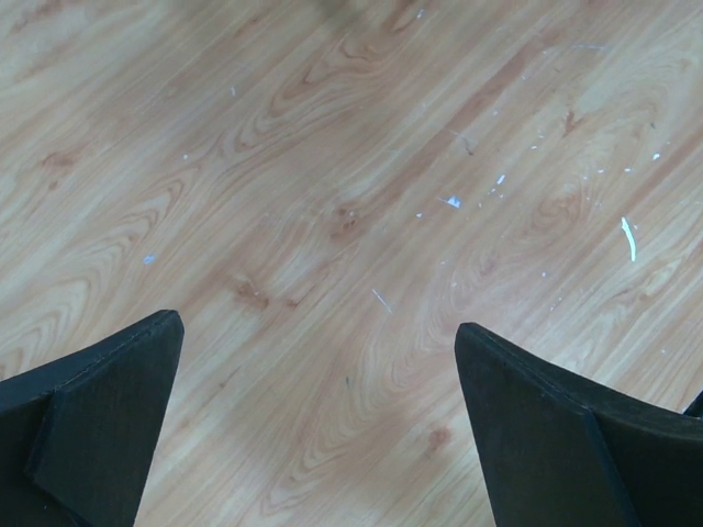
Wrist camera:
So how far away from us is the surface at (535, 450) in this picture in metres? 0.096 m
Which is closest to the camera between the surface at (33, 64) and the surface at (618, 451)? The surface at (618, 451)
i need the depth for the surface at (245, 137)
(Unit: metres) 0.363 m
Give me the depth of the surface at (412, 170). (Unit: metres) 0.370 m
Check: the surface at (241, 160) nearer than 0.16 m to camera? No
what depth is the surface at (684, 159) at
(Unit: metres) 0.388 m
